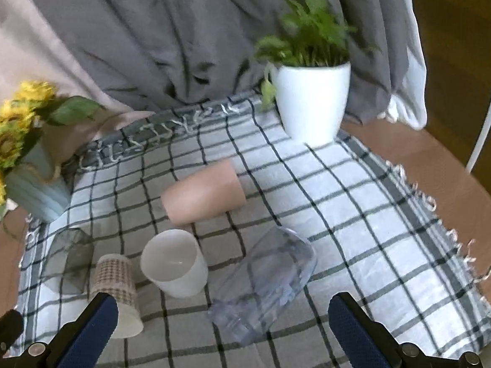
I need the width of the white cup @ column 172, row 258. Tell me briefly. About 2.7 in, judging by the image.
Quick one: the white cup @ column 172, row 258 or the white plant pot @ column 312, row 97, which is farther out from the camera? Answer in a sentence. I'd go with the white plant pot.
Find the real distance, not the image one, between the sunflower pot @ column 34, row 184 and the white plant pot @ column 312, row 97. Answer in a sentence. I'd say 20.4 in.
